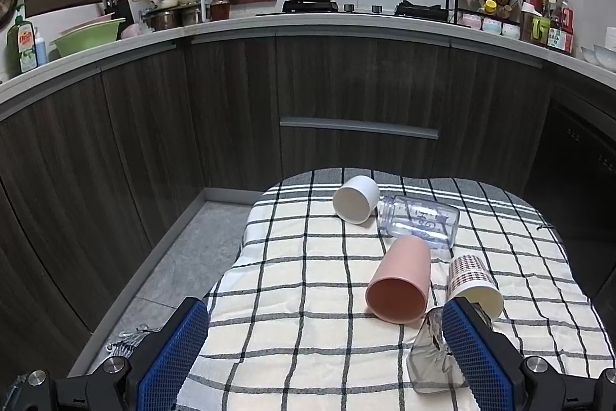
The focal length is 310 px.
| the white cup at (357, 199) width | 82mm. |
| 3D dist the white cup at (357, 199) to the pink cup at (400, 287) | 182mm. |
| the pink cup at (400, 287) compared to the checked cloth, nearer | The checked cloth. |
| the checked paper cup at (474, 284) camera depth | 318mm. |
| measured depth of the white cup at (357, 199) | 493mm. |
